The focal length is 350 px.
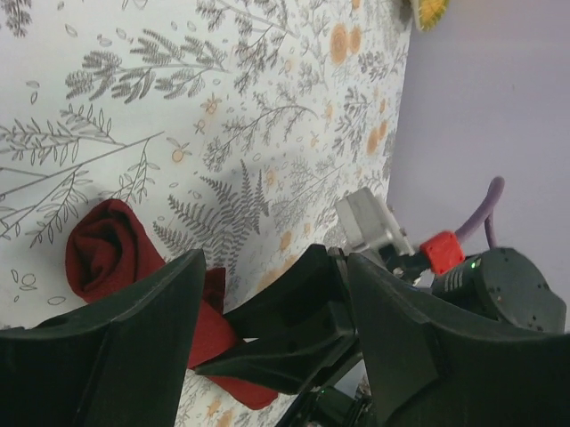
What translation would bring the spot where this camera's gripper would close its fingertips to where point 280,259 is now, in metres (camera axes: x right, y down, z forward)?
(0.004, 0.027, 0.218)

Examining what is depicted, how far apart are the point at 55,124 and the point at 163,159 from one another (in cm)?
6.4

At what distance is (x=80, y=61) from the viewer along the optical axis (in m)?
0.16

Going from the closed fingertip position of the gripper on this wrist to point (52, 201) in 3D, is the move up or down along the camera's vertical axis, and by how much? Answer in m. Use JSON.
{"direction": "up", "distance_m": 0.025}

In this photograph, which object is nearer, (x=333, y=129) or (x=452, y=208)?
(x=333, y=129)

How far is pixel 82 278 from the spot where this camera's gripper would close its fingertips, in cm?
10.5

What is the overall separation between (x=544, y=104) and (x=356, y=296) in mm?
551

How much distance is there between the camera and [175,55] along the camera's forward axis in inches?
7.93

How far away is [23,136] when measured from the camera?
5.89 inches

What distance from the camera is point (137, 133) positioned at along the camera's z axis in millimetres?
195

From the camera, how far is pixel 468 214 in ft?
2.00

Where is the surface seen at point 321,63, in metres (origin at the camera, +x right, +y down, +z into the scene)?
(0.042, -0.149, 0.338)

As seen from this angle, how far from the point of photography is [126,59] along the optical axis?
0.585 feet

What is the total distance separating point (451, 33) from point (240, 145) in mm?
463

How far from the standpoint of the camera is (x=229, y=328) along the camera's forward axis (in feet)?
0.84

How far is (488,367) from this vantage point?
0.05 m

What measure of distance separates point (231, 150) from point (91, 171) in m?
0.11

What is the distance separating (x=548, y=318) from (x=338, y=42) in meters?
0.30

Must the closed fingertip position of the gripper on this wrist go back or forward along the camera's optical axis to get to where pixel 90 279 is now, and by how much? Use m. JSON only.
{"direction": "forward", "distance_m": 0.030}

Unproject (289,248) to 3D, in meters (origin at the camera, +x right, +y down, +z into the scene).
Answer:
(0.013, 0.034, 0.379)

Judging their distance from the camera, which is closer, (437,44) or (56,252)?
(56,252)

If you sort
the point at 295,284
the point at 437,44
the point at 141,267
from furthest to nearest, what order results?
the point at 437,44 → the point at 295,284 → the point at 141,267

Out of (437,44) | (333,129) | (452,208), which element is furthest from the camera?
(452,208)

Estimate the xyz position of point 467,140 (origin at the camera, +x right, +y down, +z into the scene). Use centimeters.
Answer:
(31.3, -12.7, 57.2)

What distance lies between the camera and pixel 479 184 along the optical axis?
58.4cm

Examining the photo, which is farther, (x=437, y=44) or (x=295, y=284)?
(x=437, y=44)

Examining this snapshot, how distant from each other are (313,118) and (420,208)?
387 mm
